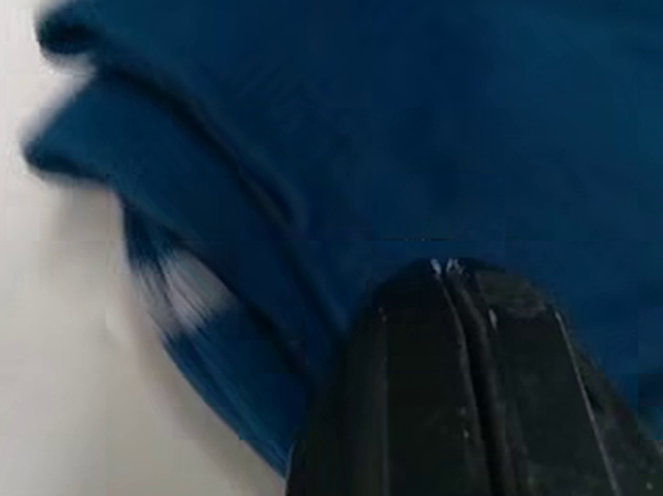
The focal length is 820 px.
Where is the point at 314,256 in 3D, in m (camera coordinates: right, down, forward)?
(-0.002, 0.001, 0.096)

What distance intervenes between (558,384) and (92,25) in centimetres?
7.2

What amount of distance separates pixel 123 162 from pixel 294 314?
27 millimetres

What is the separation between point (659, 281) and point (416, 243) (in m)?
0.03

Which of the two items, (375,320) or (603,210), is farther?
(603,210)

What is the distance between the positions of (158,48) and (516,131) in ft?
0.15

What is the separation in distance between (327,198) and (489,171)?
0.02m

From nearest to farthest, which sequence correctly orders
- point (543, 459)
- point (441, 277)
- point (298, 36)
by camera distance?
point (543, 459)
point (441, 277)
point (298, 36)

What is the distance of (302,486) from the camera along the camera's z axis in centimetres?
6.7

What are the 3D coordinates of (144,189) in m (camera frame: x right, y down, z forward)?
(-0.022, -0.007, 0.098)

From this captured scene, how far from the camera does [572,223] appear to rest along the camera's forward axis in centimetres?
10.3

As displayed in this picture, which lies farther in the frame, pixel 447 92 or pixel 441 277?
pixel 447 92

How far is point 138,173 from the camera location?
9.8 cm

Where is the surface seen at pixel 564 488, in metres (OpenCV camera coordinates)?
(0.017, 0.018, 0.060)

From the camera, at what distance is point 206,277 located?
100 millimetres

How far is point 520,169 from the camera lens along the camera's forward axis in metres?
0.11

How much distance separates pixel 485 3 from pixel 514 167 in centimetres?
2.6

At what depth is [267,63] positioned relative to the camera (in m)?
0.10

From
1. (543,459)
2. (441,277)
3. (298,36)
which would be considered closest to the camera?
(543,459)

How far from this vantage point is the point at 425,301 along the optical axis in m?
0.08

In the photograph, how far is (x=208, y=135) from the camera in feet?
0.33

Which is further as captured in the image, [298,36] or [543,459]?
[298,36]

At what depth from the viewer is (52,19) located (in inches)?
4.23
